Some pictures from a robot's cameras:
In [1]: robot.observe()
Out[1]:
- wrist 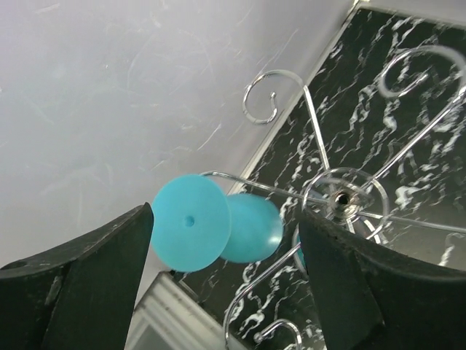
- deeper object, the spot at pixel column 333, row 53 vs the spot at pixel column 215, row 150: spot at pixel column 333, row 53
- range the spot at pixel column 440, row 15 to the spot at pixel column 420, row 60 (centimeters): 10.2
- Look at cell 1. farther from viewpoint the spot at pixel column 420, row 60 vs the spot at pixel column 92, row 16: spot at pixel column 420, row 60
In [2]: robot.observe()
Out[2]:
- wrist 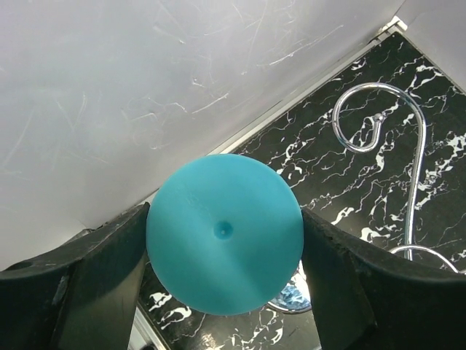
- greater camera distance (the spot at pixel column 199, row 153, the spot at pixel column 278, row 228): spot at pixel column 199, row 153
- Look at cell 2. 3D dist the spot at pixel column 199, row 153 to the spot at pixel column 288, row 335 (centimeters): 32.8
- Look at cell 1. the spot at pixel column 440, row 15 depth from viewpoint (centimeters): 54.8
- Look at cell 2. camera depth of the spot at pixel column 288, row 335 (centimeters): 44.0
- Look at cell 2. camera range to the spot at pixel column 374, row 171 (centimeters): 50.7
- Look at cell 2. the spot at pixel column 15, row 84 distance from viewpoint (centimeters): 17.8
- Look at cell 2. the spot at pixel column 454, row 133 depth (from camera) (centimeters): 52.7
